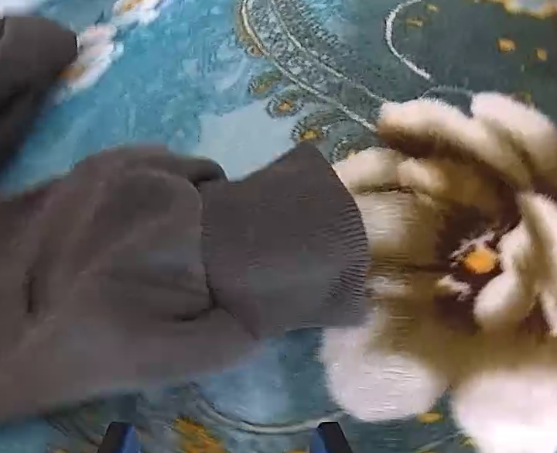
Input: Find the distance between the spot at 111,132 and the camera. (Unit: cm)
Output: 33.4
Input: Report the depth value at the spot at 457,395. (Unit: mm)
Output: 161
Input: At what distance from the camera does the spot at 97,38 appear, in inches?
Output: 17.0
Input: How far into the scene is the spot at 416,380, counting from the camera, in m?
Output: 0.170
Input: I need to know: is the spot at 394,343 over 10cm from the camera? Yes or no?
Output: yes
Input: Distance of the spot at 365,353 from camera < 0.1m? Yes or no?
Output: no
